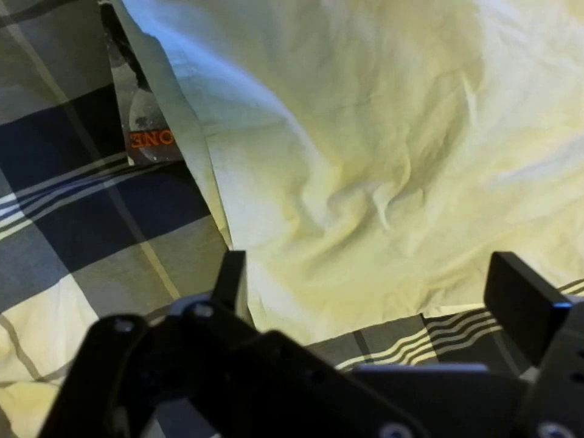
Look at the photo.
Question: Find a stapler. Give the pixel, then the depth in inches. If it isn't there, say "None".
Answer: None

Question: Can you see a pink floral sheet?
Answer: no

